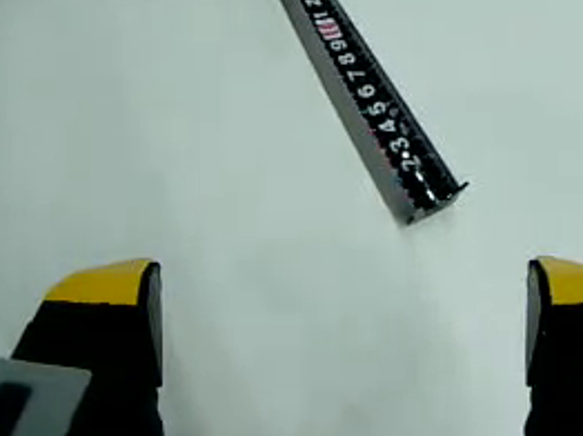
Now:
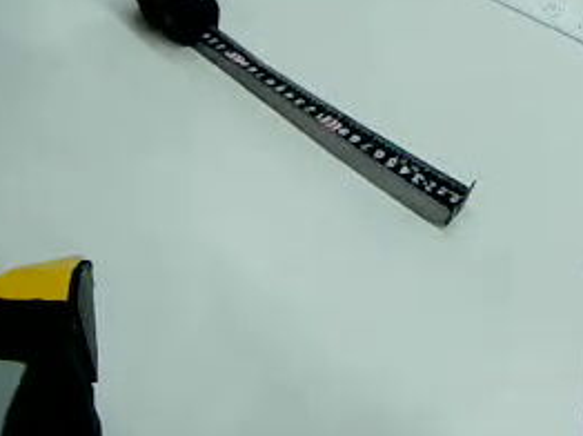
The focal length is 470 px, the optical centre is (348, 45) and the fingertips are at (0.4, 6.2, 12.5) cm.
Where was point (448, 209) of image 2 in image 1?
[417, 207]
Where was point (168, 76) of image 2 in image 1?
out of view
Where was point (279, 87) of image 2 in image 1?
out of view
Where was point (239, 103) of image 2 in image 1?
out of view
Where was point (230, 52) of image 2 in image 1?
out of view
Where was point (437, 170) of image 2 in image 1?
[429, 142]
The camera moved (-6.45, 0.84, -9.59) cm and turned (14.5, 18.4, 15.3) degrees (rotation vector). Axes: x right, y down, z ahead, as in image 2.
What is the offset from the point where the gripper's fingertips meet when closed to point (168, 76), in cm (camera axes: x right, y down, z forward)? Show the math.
Match in image 1: out of view, so can't triangulate
Depth ≈ 34.3 cm
Right of the camera ≈ -13.9 cm
Down from the camera ≈ 2.4 cm
Offset = (right, down, depth) - fingertips = (-13.9, 2.4, 34.3) - (0.4, 6.2, 12.5) = (-14.3, -3.8, 21.8) cm
Between the fingers? no
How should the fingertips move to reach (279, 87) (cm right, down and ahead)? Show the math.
Match in image 1: out of view, so can't triangulate
Depth ≈ 33.3 cm
Right of the camera = (x - centre x) * depth / focal length = (279 - 348) * 33.3 / 470 = -4.9 cm
Down from the camera = (y - centre y) * depth / focal length = (87 - 45) * 33.3 / 470 = 3.0 cm
Offset = (right, down, depth) - fingertips = (-4.9, 3.0, 33.3) - (0.4, 6.2, 12.5) = (-5.3, -3.2, 20.8) cm
Between the fingers? no
